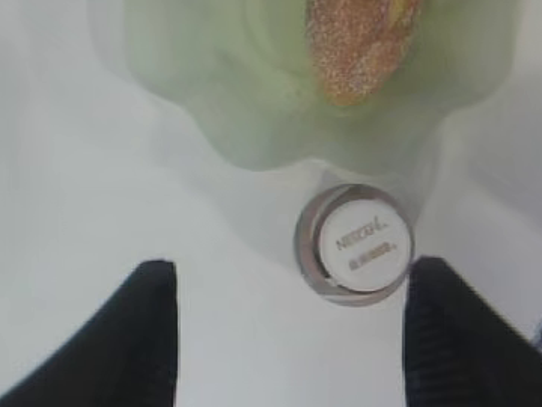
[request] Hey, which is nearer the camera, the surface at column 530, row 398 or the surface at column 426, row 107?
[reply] the surface at column 530, row 398
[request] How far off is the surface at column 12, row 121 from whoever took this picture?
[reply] 44 centimetres
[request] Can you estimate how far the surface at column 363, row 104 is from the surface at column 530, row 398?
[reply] 34 centimetres
